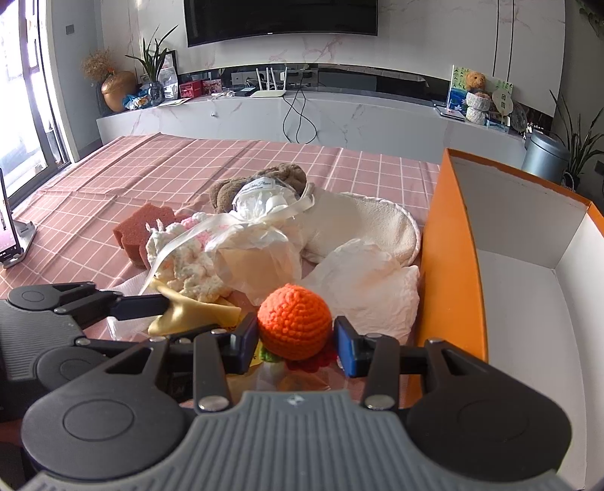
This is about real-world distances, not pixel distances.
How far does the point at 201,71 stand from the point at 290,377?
210.1 centimetres

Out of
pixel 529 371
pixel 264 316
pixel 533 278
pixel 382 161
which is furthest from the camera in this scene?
pixel 382 161

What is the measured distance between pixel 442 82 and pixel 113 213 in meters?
1.69

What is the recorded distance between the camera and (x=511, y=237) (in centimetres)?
26.8

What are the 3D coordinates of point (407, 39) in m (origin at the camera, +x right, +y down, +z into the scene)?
(0.595, -1.184, 1.136)

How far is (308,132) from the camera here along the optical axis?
1466 mm

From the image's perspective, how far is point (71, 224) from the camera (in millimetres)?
370

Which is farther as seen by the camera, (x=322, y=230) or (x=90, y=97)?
(x=90, y=97)

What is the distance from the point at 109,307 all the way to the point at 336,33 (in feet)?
5.38

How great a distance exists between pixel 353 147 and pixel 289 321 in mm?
1489

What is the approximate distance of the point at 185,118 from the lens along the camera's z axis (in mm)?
1604

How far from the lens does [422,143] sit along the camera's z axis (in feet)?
4.27

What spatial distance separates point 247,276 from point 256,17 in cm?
172.0

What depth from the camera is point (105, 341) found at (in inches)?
4.72

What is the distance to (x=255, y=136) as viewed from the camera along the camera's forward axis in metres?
1.57

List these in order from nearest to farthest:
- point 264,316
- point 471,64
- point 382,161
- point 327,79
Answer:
point 264,316
point 382,161
point 471,64
point 327,79

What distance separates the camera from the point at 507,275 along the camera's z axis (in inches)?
10.37

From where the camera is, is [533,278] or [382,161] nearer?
[533,278]

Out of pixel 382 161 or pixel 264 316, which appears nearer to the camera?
pixel 264 316

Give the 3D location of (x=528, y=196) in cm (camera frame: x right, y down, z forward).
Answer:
(25.1, -6.4, 22.9)

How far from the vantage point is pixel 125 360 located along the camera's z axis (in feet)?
0.23

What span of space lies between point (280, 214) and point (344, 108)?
1.35 metres

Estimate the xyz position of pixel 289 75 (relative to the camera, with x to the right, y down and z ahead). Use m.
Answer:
(-0.056, -1.077, 1.460)
